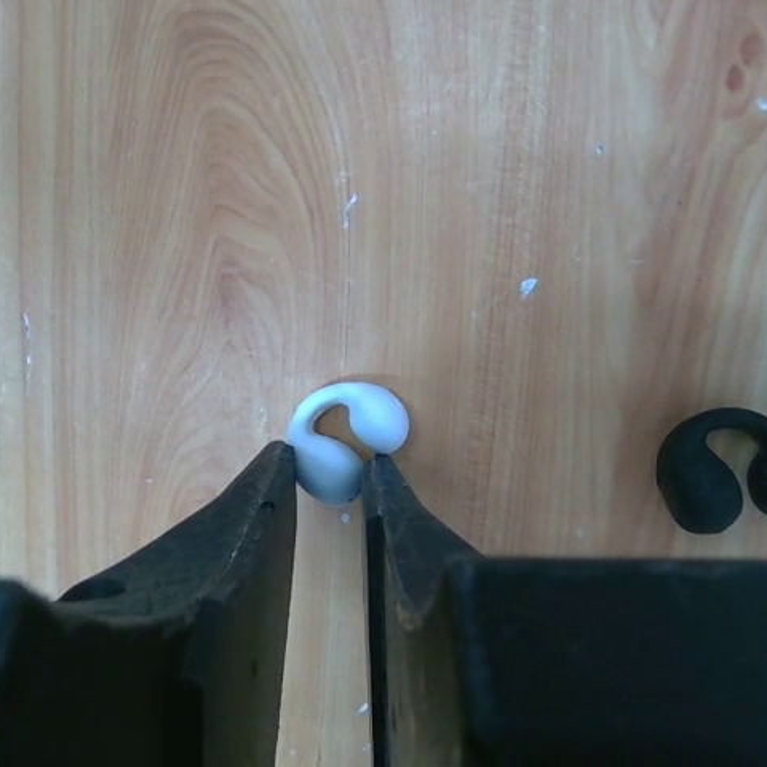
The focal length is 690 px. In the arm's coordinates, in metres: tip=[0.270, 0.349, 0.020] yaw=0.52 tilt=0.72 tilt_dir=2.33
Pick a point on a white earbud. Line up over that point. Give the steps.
White earbud: at (353, 421)
Spot straight below the gripper: (328, 462)
Error right in the image ≈ 0.005 m
Error up in the image ≈ 0.009 m
Image right, in the arm's axes = (cos(yaw), sin(yaw)) = (cos(0.52), sin(0.52)) = (0.868, 0.497)
Image up, in the arm's axes = (-sin(yaw), cos(yaw)) = (-0.497, 0.868)
Move = error right · image right + error up · image up = 0.005 · (0.868, 0.497) + 0.009 · (-0.497, 0.868) = (0.000, 0.010) m
Target = tip + move = (0.270, 0.349) + (0.000, 0.010) = (0.270, 0.359) m
Length of the move = √(0.000² + 0.010²) = 0.010 m
Lined up before moving (within 0.02 m)? 0.010 < 0.02, so yes
